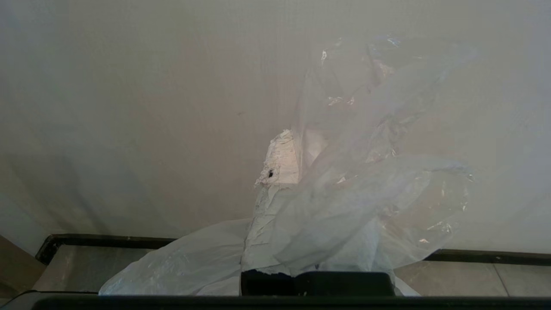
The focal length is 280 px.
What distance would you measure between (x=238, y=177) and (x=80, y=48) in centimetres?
32.7

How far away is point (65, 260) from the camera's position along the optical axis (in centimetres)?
77.0

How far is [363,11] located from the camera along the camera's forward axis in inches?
13.06

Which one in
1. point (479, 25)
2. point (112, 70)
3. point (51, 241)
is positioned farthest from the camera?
point (51, 241)

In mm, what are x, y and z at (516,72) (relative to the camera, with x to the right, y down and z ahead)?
(332, -116, 380)

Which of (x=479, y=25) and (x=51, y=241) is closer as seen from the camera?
(x=479, y=25)

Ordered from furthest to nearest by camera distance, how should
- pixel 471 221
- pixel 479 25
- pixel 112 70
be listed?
pixel 471 221 → pixel 112 70 → pixel 479 25

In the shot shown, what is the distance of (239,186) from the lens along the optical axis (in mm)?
585

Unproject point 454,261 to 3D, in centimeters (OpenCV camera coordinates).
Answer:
(48.4, 28.2, 74.5)

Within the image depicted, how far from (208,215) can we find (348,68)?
0.477 meters

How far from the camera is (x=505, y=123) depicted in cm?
44.1

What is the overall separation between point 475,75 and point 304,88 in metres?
0.237

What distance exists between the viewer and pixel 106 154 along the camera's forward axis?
536mm

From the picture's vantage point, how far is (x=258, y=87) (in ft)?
1.353

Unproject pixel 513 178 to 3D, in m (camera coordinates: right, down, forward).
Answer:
(0.462, 0.042, 0.534)

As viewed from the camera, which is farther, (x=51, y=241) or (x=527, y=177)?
(x=51, y=241)

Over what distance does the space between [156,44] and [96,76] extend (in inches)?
4.66

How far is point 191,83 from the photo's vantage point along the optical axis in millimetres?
413

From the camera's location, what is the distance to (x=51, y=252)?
30.69 inches

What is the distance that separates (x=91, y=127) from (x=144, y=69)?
17.6 centimetres

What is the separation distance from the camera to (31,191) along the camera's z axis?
634 millimetres

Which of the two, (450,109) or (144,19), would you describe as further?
(450,109)

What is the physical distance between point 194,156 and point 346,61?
318 mm
